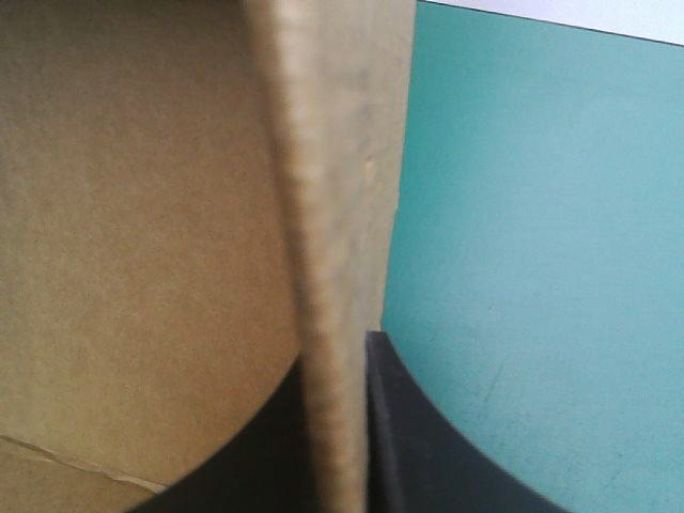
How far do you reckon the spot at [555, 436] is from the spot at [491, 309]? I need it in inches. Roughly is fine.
3
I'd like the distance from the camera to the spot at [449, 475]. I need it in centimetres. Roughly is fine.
7
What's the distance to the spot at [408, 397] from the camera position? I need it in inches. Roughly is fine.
4
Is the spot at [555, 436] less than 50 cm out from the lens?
yes
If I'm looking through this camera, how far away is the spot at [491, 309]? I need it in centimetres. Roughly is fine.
36
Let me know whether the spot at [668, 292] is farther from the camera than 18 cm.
yes
